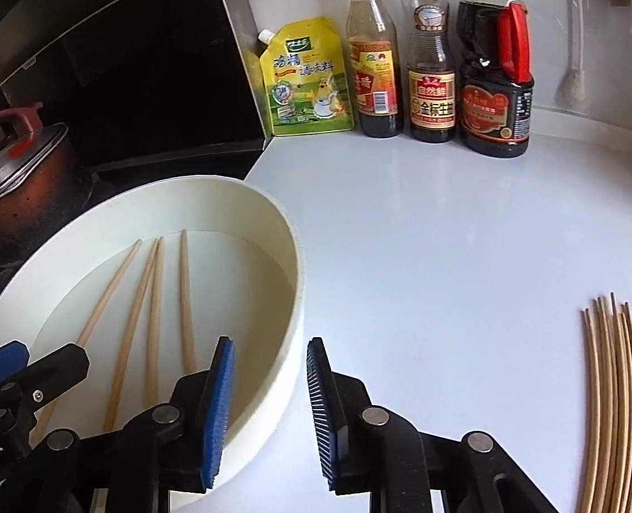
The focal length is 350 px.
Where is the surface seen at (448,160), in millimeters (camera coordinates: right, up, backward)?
(167, 118, -398)

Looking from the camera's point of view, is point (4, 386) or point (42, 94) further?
point (42, 94)

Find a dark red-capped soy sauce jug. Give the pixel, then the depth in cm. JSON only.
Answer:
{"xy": [496, 73], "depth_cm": 32.6}

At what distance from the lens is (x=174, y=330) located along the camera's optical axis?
0.239 meters

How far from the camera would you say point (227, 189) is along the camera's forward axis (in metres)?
0.277

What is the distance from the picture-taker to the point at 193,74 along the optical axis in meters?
0.431

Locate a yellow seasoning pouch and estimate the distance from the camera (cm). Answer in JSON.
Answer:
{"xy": [303, 78], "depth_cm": 46.4}

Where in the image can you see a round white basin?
(293, 281)

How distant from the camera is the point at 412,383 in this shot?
0.213 m

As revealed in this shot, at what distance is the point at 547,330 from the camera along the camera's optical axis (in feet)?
0.716

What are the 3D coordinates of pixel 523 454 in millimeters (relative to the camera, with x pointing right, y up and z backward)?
(135, -119, -161)

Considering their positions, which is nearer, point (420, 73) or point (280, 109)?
point (420, 73)

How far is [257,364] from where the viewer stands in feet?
0.697

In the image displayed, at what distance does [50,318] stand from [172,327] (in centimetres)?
16.0

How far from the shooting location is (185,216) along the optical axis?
31.4 centimetres

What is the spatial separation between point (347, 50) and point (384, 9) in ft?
0.320

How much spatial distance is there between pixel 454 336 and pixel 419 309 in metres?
0.035

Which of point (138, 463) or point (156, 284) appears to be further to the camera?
point (156, 284)

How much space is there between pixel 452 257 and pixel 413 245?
3.8cm

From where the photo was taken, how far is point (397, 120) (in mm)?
441
